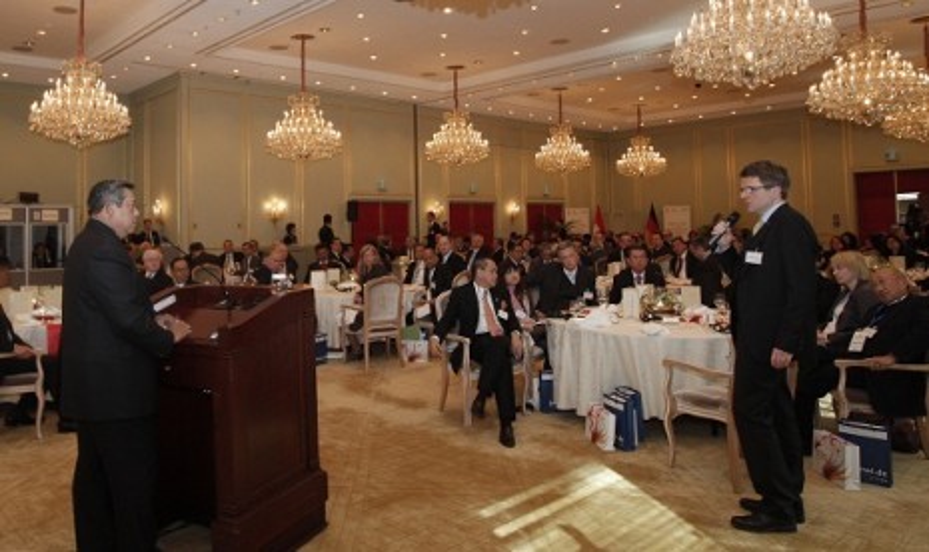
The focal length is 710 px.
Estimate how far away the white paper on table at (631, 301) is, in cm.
564.5
